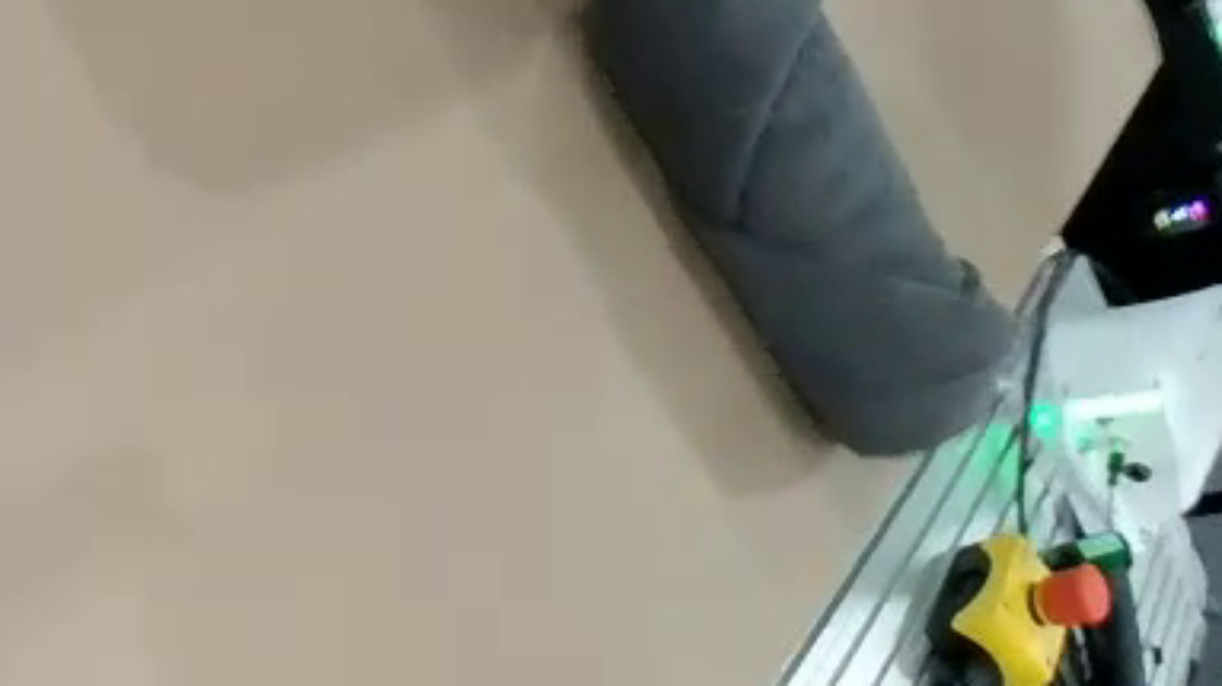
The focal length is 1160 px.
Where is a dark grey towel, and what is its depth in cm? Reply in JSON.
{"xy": [716, 49], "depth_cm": 35.3}
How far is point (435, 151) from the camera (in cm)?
32.9
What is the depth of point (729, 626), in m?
0.383
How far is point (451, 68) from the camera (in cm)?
34.0
